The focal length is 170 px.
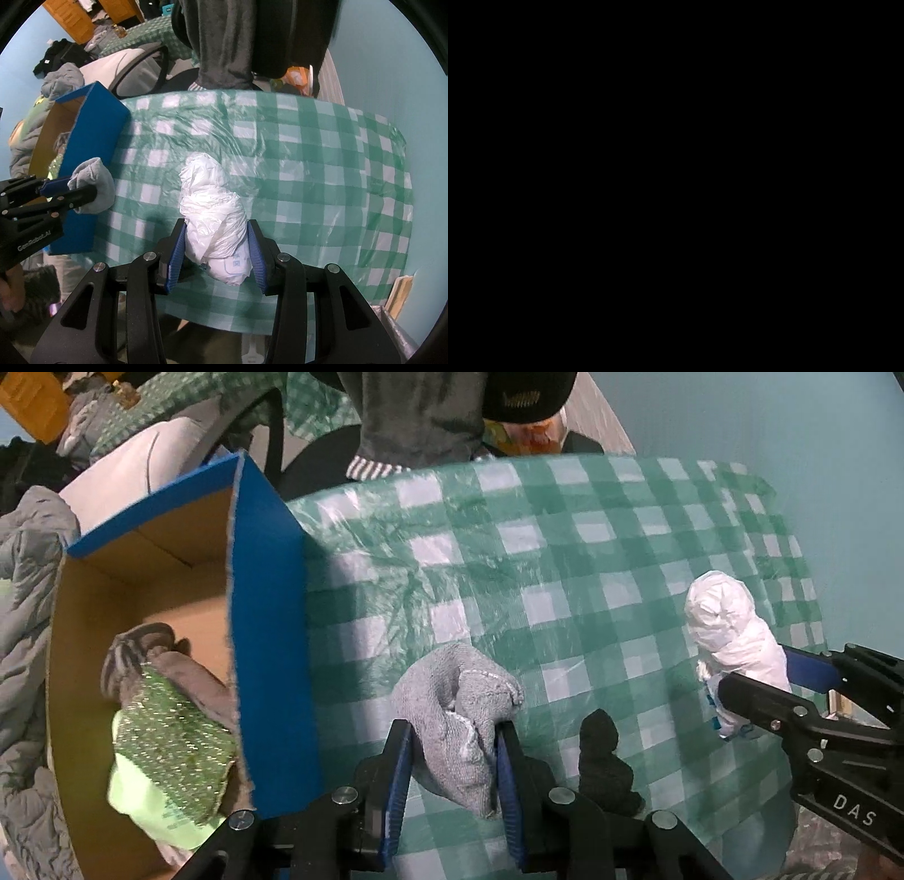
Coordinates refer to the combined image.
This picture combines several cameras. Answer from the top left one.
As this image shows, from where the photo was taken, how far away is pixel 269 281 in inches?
2.46

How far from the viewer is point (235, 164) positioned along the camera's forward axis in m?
0.242

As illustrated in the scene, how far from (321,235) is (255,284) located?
11.2 centimetres

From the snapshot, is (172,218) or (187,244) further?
(172,218)

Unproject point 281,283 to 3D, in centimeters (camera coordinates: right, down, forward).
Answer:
(2.8, 4.4, 6.1)

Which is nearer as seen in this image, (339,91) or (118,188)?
(118,188)

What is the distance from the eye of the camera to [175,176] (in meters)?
0.256

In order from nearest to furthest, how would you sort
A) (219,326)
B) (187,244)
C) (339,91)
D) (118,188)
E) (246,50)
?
(187,244) < (219,326) < (118,188) < (246,50) < (339,91)

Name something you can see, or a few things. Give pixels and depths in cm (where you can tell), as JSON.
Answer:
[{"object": "green-and-white checked cloth", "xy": [322, 157], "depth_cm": 21.9}, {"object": "white crumpled plastic bag", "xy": [213, 207], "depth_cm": 10.1}, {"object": "blue wall", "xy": [392, 56]}]

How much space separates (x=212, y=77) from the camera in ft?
1.742

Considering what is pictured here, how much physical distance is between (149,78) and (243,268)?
128.8cm

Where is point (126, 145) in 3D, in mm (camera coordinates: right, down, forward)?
(-171, -68, 290)

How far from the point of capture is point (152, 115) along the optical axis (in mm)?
292

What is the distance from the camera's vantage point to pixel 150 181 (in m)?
0.263

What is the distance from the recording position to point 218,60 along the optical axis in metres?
0.474

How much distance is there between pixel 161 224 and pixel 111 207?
0.365 ft

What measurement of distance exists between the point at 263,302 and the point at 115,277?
210 mm

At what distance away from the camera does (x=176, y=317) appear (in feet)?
0.672
